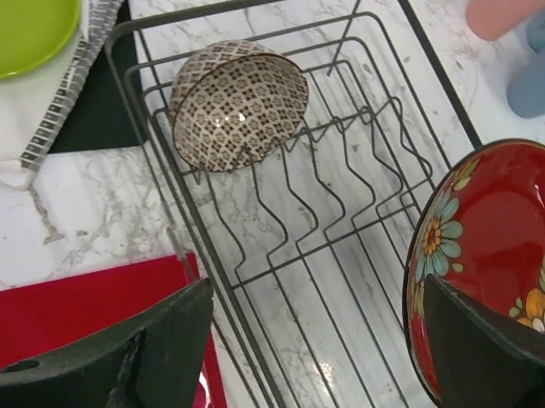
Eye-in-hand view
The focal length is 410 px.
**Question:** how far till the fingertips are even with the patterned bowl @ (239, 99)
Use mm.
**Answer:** approx. 206 mm

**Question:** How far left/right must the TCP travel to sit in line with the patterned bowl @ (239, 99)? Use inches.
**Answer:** left: 2.5 in

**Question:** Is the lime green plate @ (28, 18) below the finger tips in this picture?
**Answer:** no

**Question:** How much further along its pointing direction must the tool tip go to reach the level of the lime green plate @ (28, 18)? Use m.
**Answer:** approx. 0.287 m

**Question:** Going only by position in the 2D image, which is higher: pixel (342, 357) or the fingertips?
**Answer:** the fingertips

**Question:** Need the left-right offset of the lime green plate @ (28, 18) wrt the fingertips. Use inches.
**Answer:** left: 9.8 in

